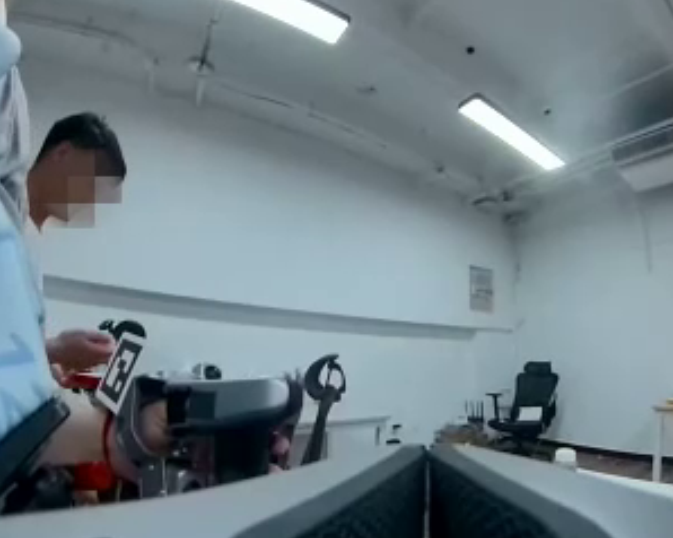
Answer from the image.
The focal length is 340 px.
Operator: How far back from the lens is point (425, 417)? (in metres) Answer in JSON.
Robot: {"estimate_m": 3.28}
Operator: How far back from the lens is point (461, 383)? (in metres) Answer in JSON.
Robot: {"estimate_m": 3.53}
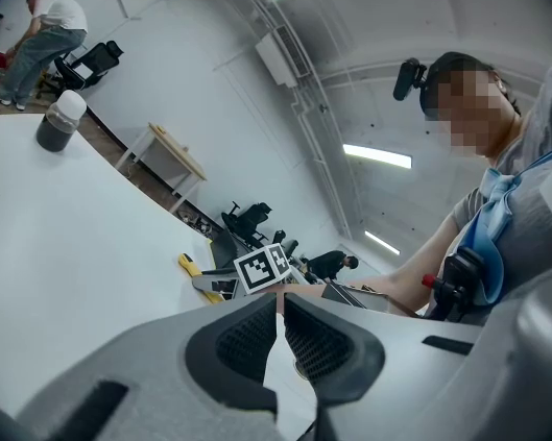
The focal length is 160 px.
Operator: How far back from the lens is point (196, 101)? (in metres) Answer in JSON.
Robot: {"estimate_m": 2.08}
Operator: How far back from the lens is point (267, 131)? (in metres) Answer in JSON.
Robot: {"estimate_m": 2.94}
